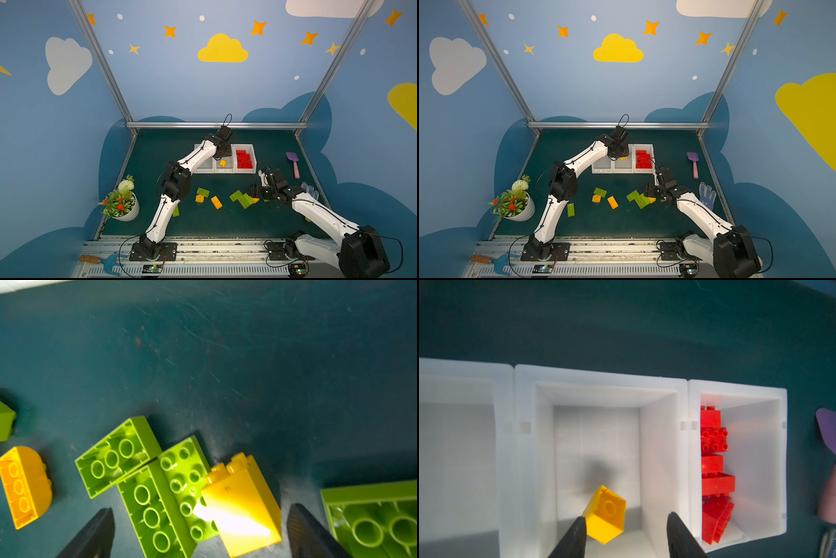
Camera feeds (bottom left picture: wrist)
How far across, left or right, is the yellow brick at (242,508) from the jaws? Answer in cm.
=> right by 3.0 cm
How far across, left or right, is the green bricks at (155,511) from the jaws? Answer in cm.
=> left by 2.4 cm
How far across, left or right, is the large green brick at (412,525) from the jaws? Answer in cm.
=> right by 11.0 cm
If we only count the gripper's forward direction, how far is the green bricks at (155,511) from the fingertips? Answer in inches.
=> 1.6 in
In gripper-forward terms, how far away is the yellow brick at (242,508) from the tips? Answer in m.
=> 0.022 m
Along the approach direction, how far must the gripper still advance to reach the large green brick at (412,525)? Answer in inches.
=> 0.3 in
